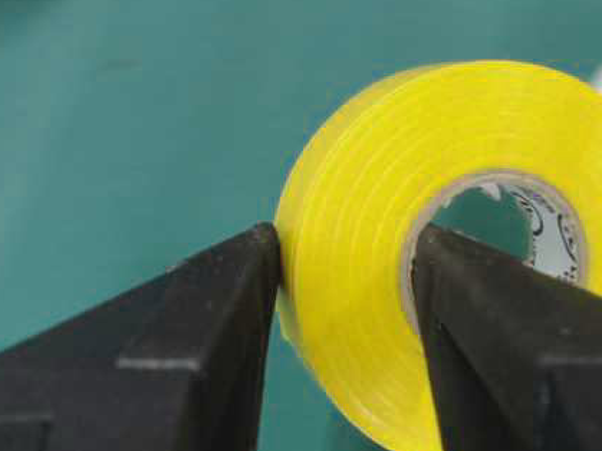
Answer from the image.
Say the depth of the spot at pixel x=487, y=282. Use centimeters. It's 11.3 centimeters away.
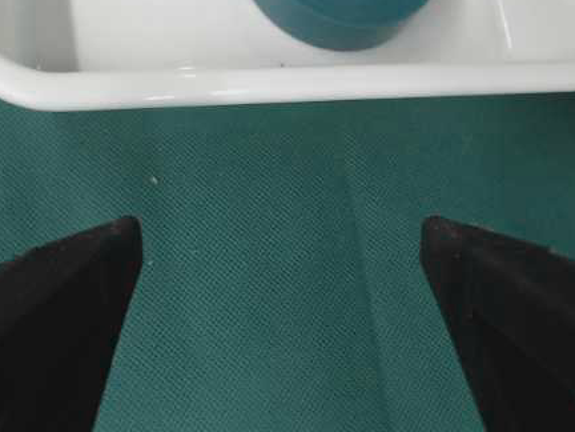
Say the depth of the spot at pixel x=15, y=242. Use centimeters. It's 25.7 centimeters away.
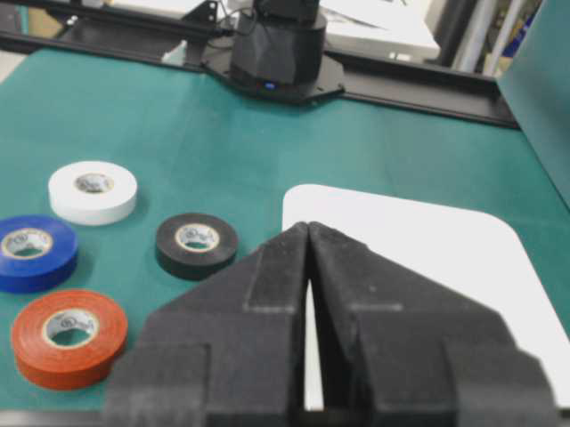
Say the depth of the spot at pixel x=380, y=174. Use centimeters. It's 68.2 centimeters away.
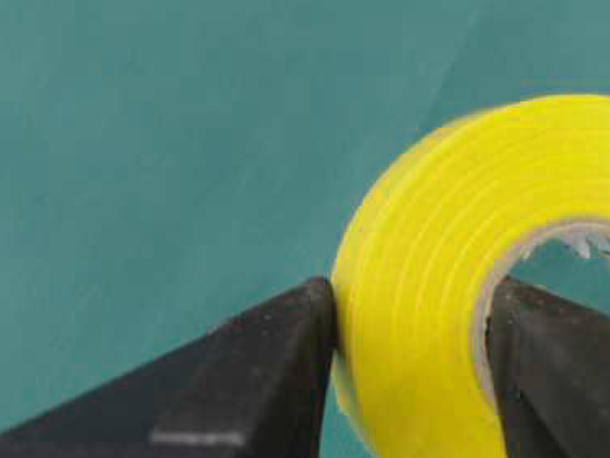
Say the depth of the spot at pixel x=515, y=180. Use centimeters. It's 15.5 centimeters away.
